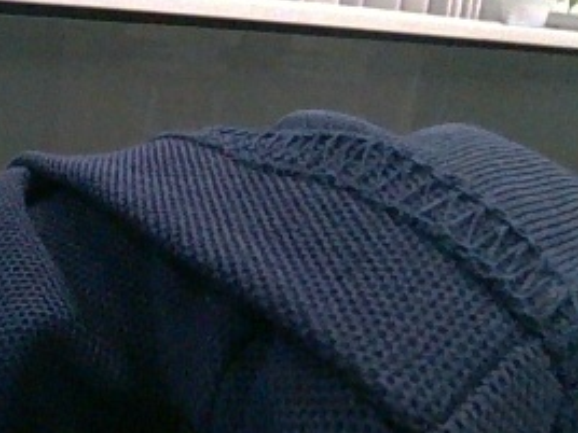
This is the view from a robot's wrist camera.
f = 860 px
What is the depth value of the spot at [126, 317]?
1. 179 mm
2. 87 mm
2
Is the clothes at [369, 350] less than 140 mm out from the lens?
1. Yes
2. No
1
How far would I have to move to get from the spot at [95, 250] to the clothes at [369, 350] in a straight line?
1. 35 mm
2. 19 mm
1
How far does the spot at [214, 272] sit from the spot at [471, 431]? No need to be exact.
24 mm
Could you estimate how far the spot at [214, 272] is from the camera?
1. 22 mm
2. 41 mm
3. 74 mm
4. 134 mm
3
For this image, is the spot at [294, 291] less than 30 mm away from the camera?
1. Yes
2. No
2
Checking: how far is the spot at [464, 311] from my camera right now?
1. 38 mm
2. 127 mm
3. 70 mm
3
